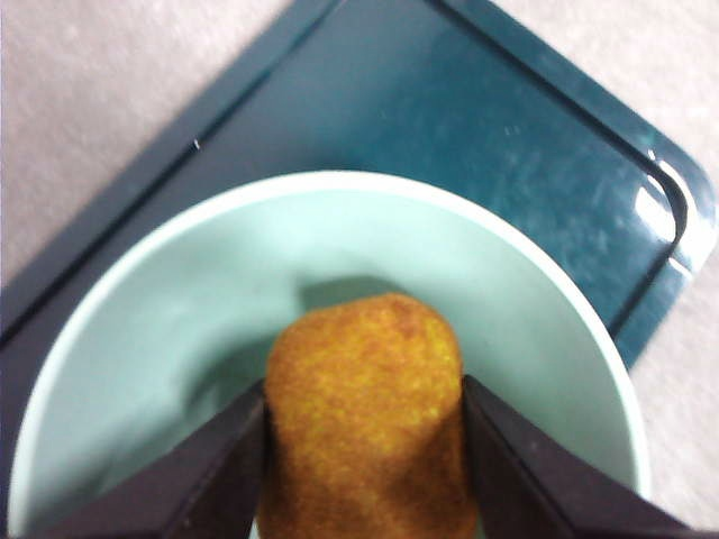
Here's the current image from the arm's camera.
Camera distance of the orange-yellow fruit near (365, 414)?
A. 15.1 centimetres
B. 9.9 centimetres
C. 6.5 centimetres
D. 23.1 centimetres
B
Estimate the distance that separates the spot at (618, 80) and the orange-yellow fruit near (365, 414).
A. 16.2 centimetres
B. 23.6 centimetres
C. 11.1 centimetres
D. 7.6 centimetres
A
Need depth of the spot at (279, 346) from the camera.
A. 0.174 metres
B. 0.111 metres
B
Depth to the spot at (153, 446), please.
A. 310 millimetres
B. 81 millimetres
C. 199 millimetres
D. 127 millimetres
D
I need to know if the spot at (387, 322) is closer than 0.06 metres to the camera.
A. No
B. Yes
A
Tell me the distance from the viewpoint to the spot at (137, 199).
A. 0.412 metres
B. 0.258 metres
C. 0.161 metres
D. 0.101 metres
C
